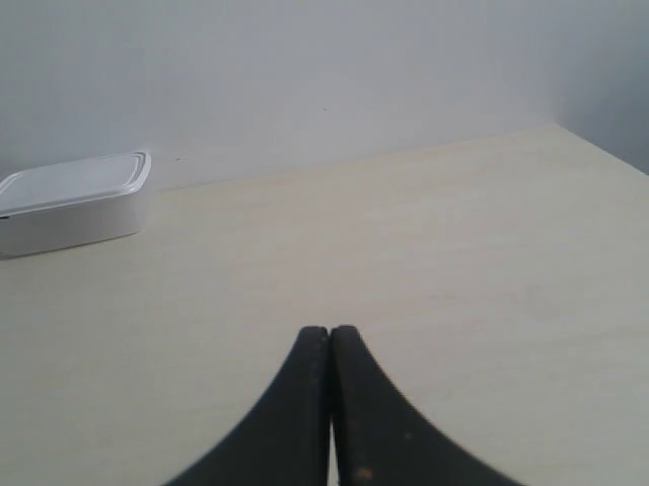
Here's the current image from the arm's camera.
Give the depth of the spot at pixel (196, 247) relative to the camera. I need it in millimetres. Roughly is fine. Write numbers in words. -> Five hundred fifty-seven millimetres.
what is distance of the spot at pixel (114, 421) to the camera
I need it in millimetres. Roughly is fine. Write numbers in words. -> Three hundred sixty-one millimetres.
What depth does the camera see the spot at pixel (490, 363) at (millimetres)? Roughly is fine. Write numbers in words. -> Three hundred sixty-three millimetres.
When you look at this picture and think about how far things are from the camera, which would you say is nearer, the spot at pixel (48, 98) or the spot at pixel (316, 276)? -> The spot at pixel (316, 276).
